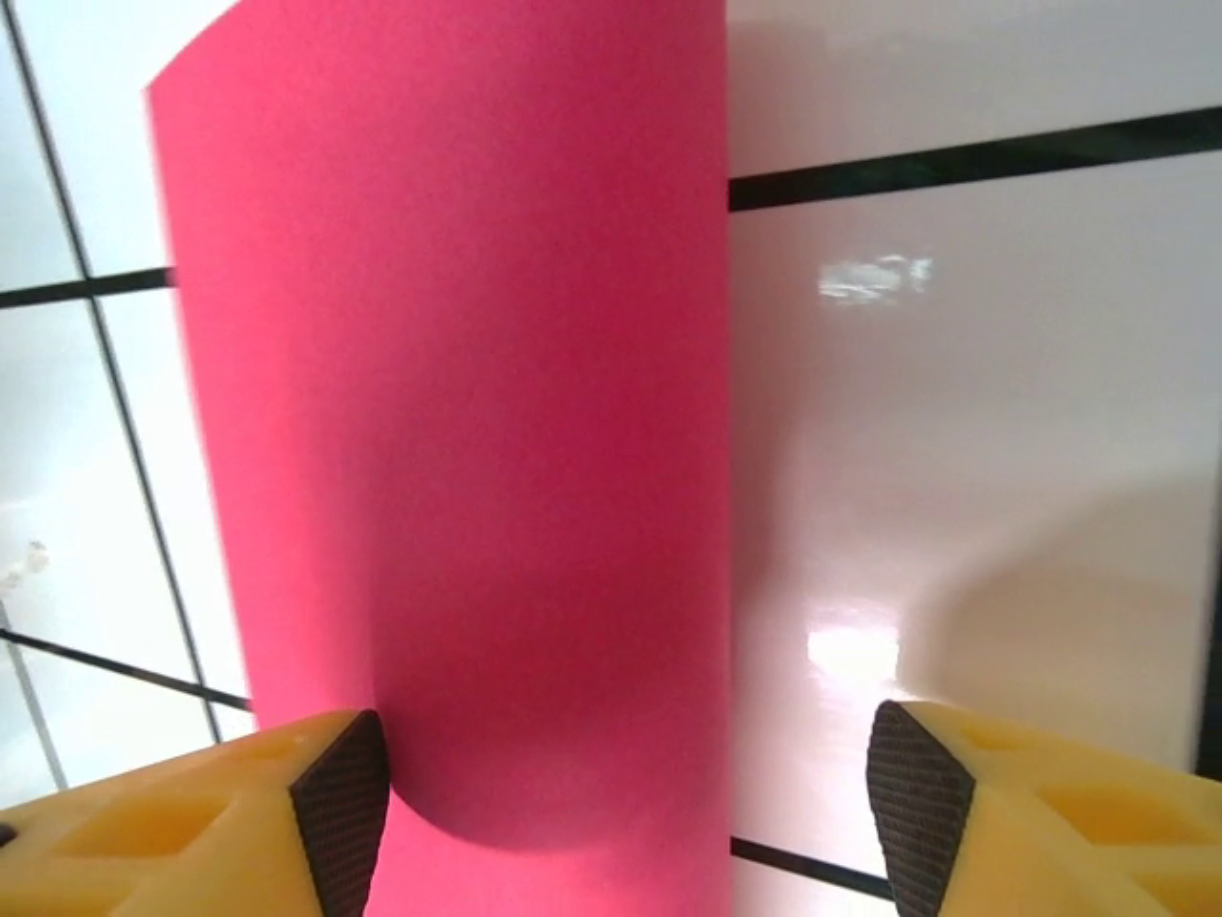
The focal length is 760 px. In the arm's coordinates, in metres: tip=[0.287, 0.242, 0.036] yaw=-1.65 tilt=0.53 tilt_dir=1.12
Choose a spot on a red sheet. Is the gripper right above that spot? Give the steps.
Red sheet: at (447, 211)
Where the gripper would land: (627, 744)
Offset right in the picture ≈ -0.019 m
Offset up in the picture ≈ 0.063 m
Picture right, in the arm's axes = (cos(yaw), sin(yaw)) = (cos(-1.65), sin(-1.65)) = (-0.079, -0.997)
Picture up, in the arm's axes = (-sin(yaw), cos(yaw)) = (0.997, -0.079)
Move = offset right × picture right + offset up × picture up = -0.019 × (-0.079, -0.997) + 0.063 × (0.997, -0.079) = (0.064, 0.014) m
New position = tip + move = (0.287, 0.242) + (0.064, 0.014) = (0.351, 0.256) m
Distance to move = √(0.064² + 0.014²) = 0.066 m
Lined up (within 0.02 m)? 0.066 ≥ 0.02, so no
